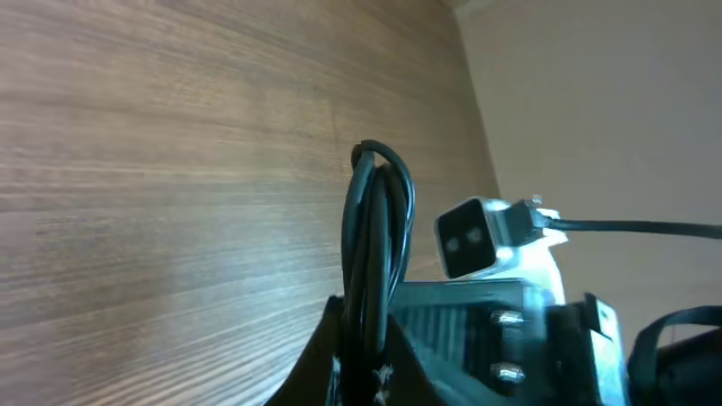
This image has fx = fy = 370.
> The spot at pixel [175, 203] vs the spot at pixel [575, 214], which is nearer the lens?
the spot at pixel [175, 203]
> The spot at pixel [84, 280] further away than the spot at pixel [657, 142]? Reply YES or NO.
NO
> which is nearer, the spot at pixel [207, 363] or the spot at pixel [656, 95]
the spot at pixel [207, 363]
> distance from camera to the spot at pixel [126, 184] in millimeters?
253mm
